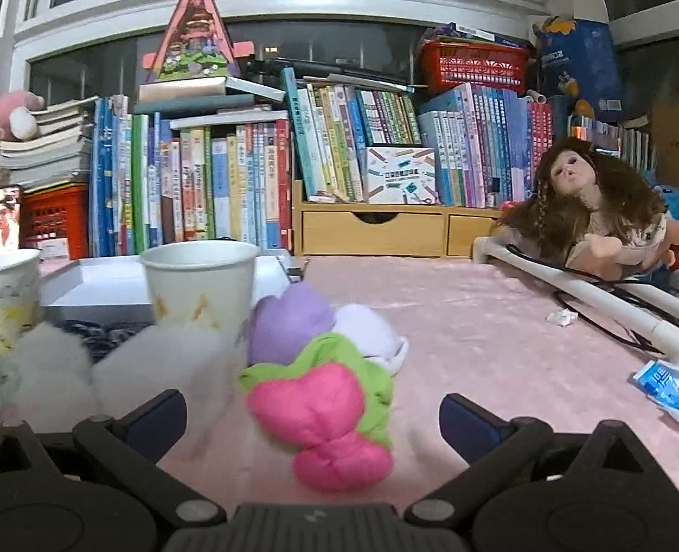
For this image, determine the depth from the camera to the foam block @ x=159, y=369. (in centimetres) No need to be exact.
17
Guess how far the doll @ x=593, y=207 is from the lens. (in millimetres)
419
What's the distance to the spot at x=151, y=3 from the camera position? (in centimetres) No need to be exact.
68
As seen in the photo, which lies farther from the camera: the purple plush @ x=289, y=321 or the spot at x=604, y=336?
spot at x=604, y=336
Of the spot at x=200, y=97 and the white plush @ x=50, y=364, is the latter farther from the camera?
No.
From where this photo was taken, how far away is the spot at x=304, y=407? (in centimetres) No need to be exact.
14
